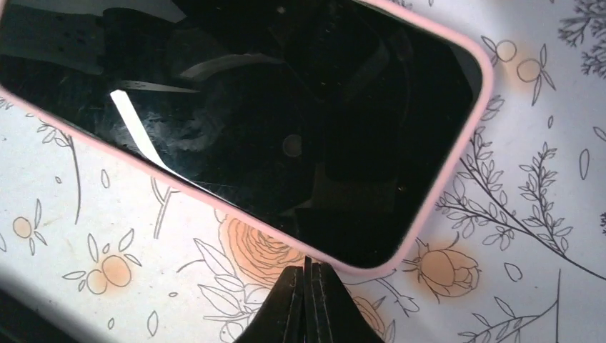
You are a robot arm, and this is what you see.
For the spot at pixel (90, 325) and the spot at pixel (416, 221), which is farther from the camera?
the spot at pixel (90, 325)

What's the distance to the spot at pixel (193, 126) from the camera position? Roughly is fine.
around 10 cm

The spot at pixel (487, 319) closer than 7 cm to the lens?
no

